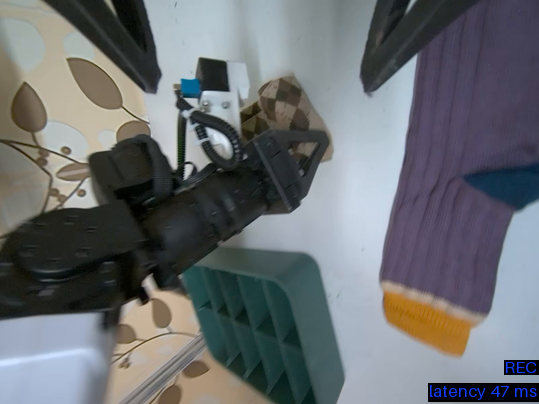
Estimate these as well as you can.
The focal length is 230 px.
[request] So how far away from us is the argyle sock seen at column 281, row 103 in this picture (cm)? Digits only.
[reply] 26.5
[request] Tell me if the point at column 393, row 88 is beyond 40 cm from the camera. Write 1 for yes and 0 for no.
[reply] 0
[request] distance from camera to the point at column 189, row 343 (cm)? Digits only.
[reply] 75.8
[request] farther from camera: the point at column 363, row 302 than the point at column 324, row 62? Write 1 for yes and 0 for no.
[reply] 1
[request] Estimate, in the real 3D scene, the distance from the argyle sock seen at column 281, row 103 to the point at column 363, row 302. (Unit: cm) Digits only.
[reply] 26.1
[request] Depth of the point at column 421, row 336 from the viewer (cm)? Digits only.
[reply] 25.5
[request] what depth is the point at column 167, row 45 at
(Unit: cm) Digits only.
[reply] 42.2
